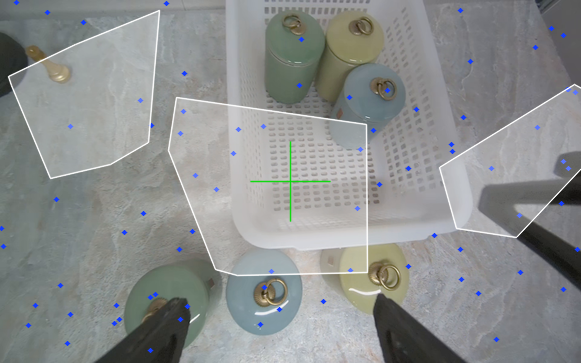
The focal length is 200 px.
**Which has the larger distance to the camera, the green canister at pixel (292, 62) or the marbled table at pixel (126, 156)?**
the marbled table

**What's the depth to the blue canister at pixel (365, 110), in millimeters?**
253 millimeters

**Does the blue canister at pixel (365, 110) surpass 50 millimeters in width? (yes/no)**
yes

